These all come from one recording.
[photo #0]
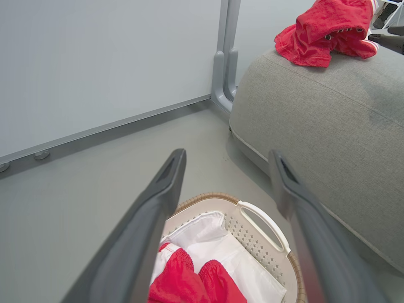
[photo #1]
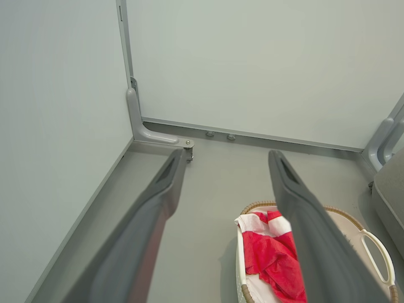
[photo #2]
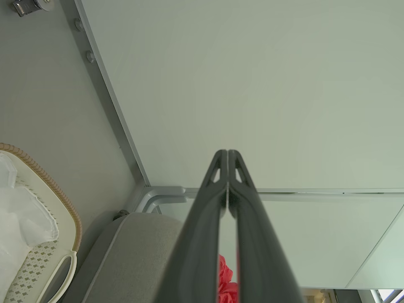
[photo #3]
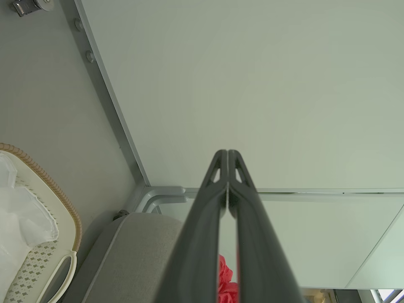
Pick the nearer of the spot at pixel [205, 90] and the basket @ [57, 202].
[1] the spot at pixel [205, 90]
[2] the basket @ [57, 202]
[2]
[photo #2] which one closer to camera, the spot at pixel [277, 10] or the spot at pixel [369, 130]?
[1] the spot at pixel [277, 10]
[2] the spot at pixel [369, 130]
[1]
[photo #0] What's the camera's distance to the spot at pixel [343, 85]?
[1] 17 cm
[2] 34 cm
[2]
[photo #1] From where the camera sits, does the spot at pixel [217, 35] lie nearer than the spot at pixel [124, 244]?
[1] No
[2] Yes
[1]
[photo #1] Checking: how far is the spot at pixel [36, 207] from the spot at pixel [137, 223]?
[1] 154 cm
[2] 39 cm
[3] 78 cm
[2]
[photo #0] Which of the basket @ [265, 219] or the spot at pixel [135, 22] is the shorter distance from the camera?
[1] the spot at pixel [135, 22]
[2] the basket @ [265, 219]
[2]
